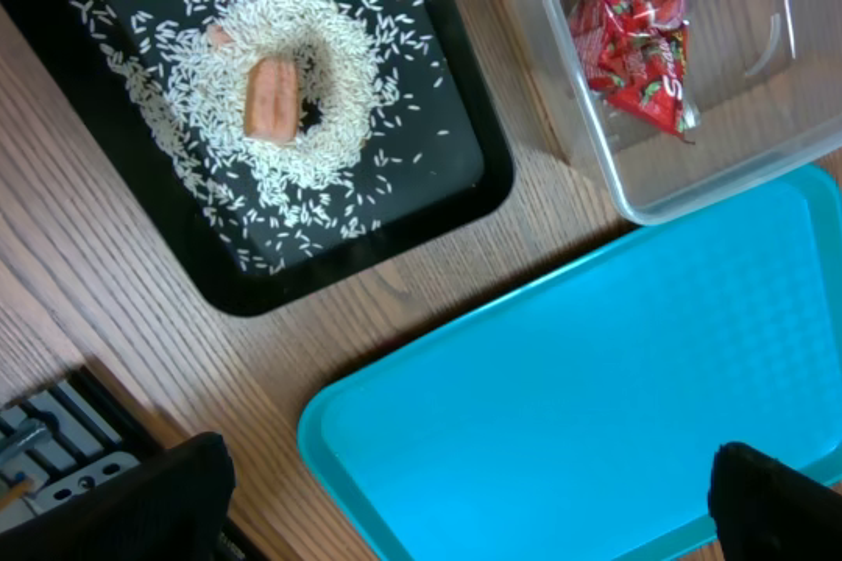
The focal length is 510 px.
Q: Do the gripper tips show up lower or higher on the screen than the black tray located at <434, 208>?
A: In the camera image, the gripper tips appear lower than the black tray located at <434, 208>.
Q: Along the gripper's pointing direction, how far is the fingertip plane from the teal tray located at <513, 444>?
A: It's 22.4 cm.
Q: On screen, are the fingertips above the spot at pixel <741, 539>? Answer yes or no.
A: Yes.
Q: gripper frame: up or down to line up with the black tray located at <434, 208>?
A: Move the gripper down.
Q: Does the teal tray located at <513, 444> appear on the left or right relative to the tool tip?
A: The answer is right.
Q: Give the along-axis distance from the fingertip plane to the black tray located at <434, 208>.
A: The black tray located at <434, 208>: 23.2 cm.
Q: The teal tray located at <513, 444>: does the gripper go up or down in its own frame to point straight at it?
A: You'd move down.
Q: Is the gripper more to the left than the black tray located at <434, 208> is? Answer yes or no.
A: No
